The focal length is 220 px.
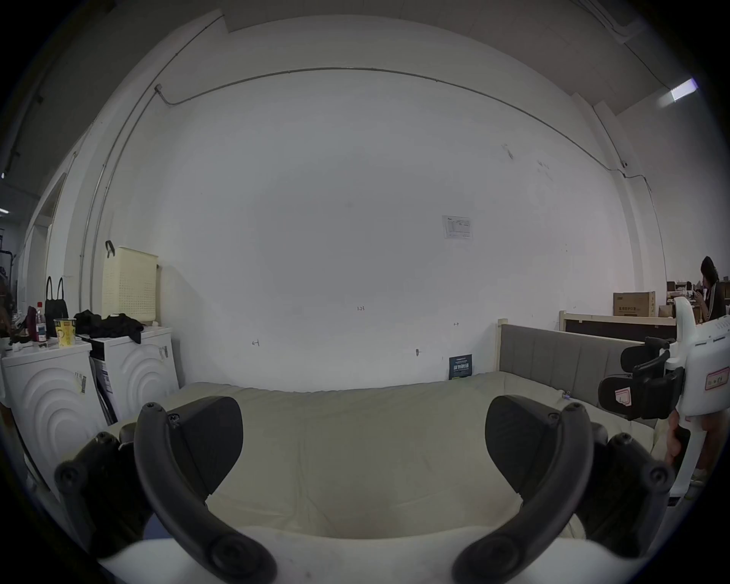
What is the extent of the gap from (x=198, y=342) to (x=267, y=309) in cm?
57.5

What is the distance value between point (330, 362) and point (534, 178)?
236.7 centimetres

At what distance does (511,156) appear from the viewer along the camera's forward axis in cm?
142.3

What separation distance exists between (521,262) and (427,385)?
1170mm

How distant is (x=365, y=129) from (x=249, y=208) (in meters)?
0.995

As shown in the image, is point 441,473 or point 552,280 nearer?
point 441,473

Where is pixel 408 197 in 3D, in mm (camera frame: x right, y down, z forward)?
(282, -617, 1299)

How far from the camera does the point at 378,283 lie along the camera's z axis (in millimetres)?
1258

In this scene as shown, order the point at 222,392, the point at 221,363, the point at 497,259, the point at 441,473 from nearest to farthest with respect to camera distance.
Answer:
1. the point at 441,473
2. the point at 222,392
3. the point at 221,363
4. the point at 497,259

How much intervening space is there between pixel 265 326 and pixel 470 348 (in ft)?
4.279

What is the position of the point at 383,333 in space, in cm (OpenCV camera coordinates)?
(10.4, 23.6, 124.8)

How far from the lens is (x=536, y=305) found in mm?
1381

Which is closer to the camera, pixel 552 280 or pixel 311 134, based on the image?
pixel 311 134

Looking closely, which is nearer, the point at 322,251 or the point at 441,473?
the point at 441,473

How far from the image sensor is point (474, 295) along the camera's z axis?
1.321 metres

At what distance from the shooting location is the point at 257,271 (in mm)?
1189

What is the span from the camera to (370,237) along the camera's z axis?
1.264 m

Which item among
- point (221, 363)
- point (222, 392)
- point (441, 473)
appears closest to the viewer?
point (441, 473)

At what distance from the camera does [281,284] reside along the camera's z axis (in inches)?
47.28

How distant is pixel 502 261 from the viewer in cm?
135.7

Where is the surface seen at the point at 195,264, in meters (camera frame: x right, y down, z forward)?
(-1.129, -0.192, 1.143)

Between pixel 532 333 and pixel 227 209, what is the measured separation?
2.005 meters

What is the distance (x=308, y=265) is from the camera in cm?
122.1
